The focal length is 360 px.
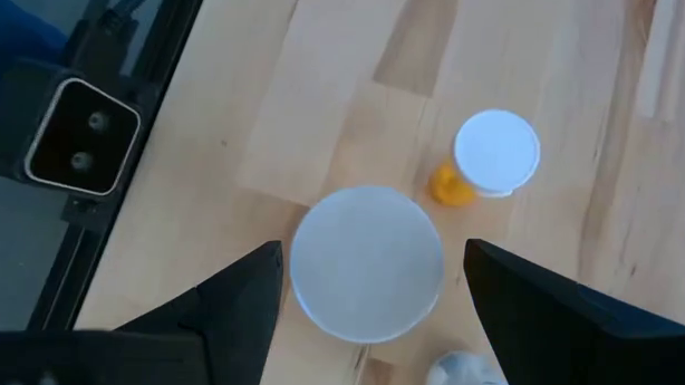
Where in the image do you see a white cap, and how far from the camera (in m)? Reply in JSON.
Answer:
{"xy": [365, 262], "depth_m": 0.102}

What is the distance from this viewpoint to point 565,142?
0.551 feet

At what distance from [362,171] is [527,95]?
8.8 centimetres

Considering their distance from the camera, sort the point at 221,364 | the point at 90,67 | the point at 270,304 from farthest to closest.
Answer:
the point at 90,67
the point at 270,304
the point at 221,364

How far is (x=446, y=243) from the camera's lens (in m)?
0.164

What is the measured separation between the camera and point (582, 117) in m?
0.169

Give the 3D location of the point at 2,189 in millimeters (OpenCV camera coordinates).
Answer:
(-167, -2, 176)

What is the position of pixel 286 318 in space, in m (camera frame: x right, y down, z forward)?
(-0.025, 0.057, 0.163)

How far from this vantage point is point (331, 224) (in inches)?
4.12

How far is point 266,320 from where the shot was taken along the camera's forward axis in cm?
8.8

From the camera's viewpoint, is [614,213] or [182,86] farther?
[182,86]

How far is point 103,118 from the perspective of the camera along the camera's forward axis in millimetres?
144

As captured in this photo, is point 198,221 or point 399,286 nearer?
point 399,286

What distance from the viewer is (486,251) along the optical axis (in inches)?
3.73

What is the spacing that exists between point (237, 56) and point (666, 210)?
21.6cm

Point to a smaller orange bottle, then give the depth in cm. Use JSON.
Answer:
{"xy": [494, 159], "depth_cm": 11.1}

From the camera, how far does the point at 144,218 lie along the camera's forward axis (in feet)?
0.570

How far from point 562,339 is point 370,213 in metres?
0.054

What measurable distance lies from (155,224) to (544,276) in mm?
164
